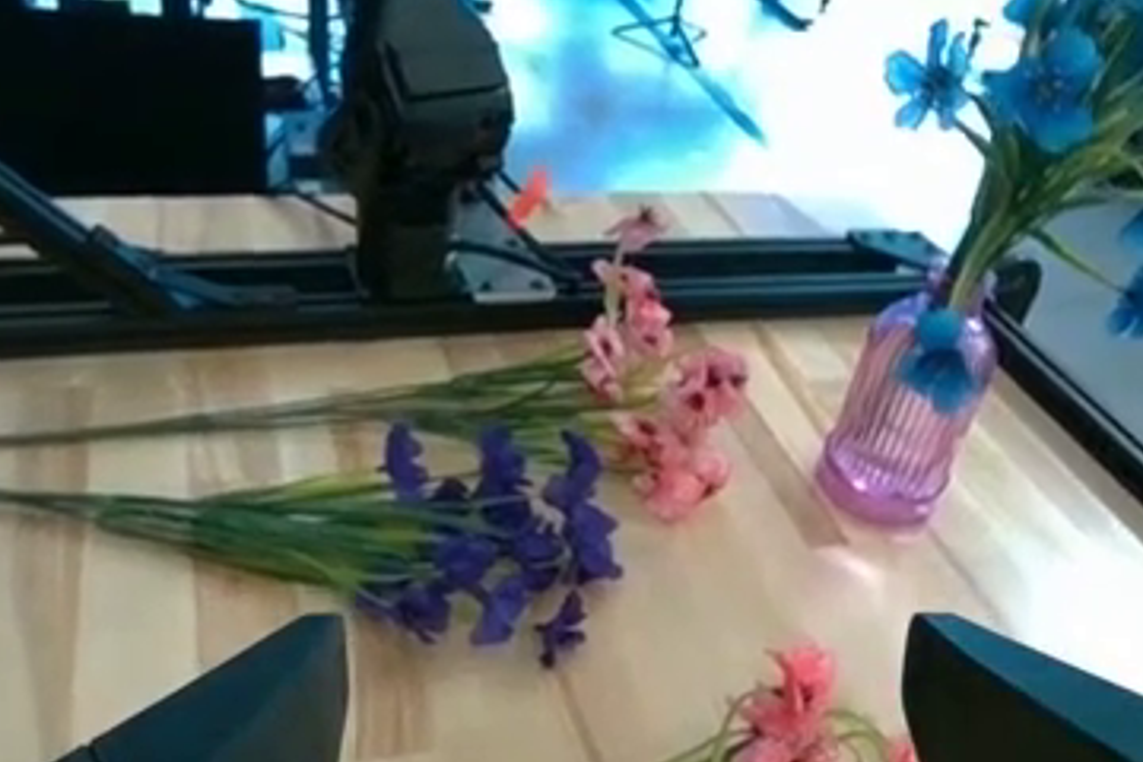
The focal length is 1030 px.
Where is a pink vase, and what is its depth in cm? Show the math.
Pixel: (893, 439)
Endpoints: (850, 389), (965, 435)
Apparent size = √((965 - 850)² + (435 - 389)²) = 124 px
True size ≈ 5.9 cm
Distance from the camera = focal length × true size / apparent size = 1030 × 5.9 / 124 = 49.0 cm
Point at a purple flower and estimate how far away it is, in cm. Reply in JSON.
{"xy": [563, 633], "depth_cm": 42.9}
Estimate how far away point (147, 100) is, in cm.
138.5
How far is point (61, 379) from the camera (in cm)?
53.1
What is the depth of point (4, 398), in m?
0.52
